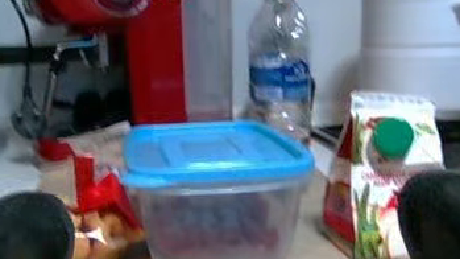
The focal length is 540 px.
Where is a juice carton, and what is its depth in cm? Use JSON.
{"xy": [377, 173], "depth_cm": 38.0}
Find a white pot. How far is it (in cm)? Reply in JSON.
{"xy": [434, 49], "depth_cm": 67.7}
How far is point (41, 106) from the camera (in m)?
0.73
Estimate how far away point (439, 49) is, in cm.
67.5
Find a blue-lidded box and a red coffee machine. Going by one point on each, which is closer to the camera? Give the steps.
Blue-lidded box: at (216, 194), depth ≈ 33.7 cm
Red coffee machine: at (131, 28), depth ≈ 64.1 cm
Compare the depths: 33.7 < 64.1
Closer to the camera: blue-lidded box
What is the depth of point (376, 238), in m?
0.38
